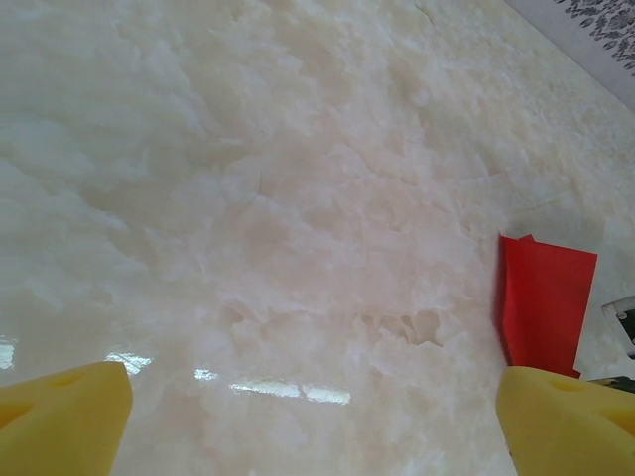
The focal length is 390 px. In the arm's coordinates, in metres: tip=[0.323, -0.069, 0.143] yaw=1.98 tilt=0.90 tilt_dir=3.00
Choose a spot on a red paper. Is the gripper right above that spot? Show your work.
Red paper: at (548, 278)
Going straight down, the gripper lands at: (171, 366)
Error right in the image ≈ 0.294 m
Error up in the image ≈ 0.071 m
Image right, in the arm's axes = (cos(yaw), sin(yaw)) = (cos(1.98), sin(1.98)) = (-0.398, 0.917)
Image up, in the arm's axes = (-sin(yaw), cos(yaw)) = (-0.917, -0.398)
Move = error right · image right + error up · image up = 0.294 · (-0.398, 0.917) + 0.071 · (-0.917, -0.398) = (-0.182, 0.241) m
Goal = tip + move = (0.323, -0.069) + (-0.182, 0.241) = (0.141, 0.172) m
Distance to move = √((-0.182)² + 0.241²) = 0.302 m
Lined up (within 0.02 m)? 0.302 ≥ 0.02, so no
